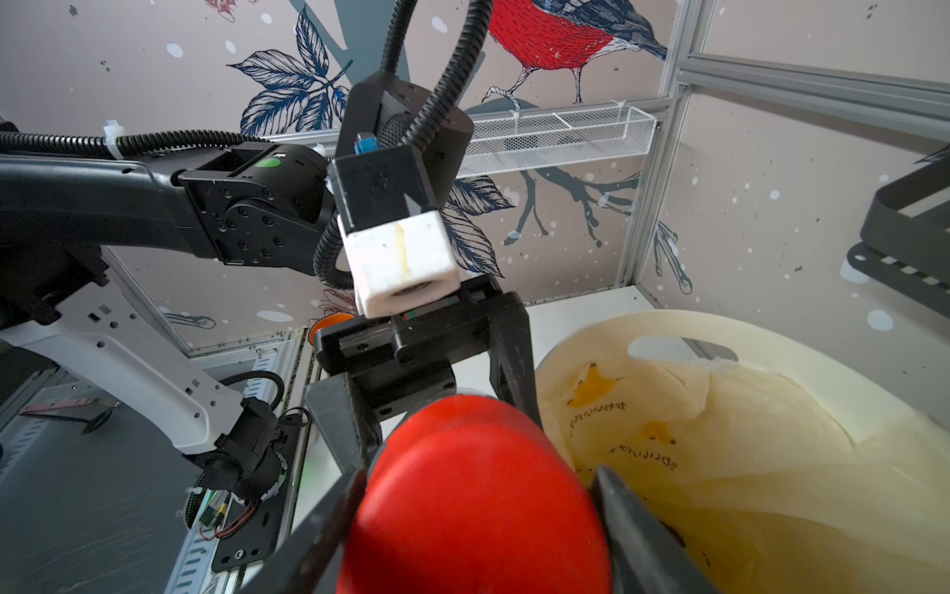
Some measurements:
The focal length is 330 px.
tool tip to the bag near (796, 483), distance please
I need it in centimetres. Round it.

31

